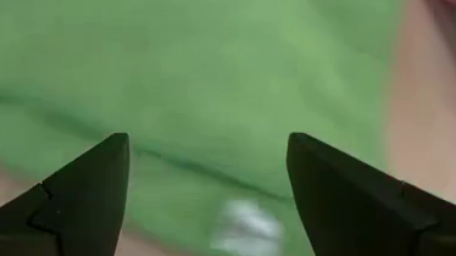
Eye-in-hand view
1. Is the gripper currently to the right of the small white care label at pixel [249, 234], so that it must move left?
No
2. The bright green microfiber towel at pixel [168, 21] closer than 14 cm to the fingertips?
Yes
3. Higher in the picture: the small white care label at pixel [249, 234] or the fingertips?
The fingertips
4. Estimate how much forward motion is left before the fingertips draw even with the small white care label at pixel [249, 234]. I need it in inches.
1.2
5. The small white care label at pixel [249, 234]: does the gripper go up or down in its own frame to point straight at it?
down
